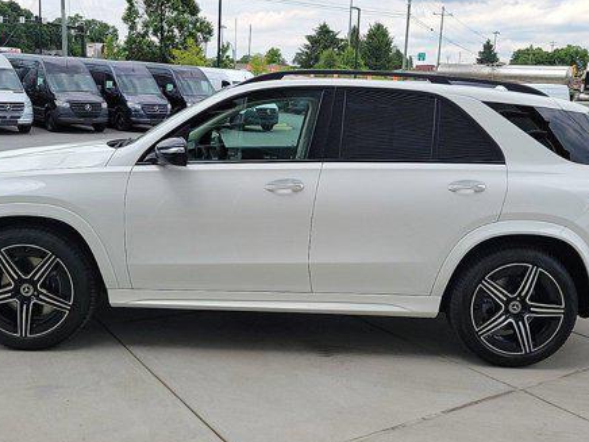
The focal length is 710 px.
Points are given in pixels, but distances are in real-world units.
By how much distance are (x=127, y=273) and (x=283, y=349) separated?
109cm

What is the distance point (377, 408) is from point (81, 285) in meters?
1.89

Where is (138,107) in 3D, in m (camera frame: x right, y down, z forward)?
(-5.44, -3.96, 24.54)

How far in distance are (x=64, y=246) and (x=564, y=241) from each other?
296cm

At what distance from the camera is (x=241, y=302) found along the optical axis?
4298 mm

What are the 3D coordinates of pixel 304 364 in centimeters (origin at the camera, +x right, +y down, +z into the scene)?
(6, 87, 429)

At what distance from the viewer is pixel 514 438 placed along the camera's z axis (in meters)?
3.45

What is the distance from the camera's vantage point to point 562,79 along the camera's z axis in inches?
1870

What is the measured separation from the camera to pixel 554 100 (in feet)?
14.8

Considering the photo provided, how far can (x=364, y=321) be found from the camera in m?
5.23

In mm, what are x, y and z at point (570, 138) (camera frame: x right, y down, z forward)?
(1683, -503, 4331)

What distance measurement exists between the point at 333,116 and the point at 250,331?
5.19 ft

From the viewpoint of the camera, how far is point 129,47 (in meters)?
68.0

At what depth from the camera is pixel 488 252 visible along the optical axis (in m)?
4.25

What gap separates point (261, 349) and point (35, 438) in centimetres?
161

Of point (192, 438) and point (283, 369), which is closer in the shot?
point (192, 438)

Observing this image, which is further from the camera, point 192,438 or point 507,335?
point 507,335

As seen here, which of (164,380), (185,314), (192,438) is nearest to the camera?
(192,438)

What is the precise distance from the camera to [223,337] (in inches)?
186

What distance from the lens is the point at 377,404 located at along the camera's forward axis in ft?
12.3

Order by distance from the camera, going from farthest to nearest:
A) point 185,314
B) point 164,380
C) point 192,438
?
point 185,314, point 164,380, point 192,438

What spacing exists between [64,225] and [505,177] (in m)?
2.67

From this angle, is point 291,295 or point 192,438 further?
point 291,295
